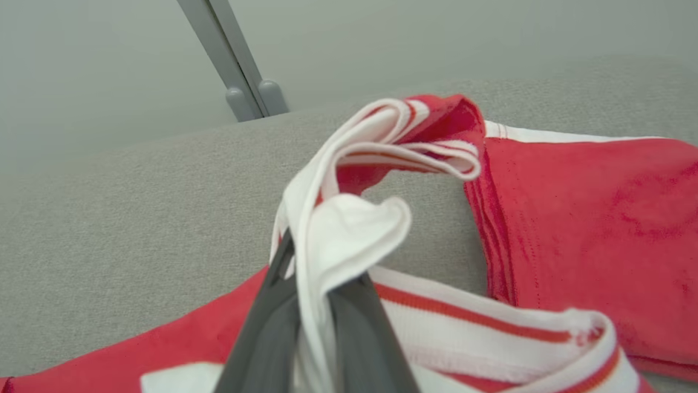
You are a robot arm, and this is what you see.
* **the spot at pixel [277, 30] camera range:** 60cm
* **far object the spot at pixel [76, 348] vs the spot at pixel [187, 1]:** the spot at pixel [187, 1]
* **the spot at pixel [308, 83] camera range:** 68cm
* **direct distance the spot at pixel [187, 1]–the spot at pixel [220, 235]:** 44cm
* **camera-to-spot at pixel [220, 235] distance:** 31cm
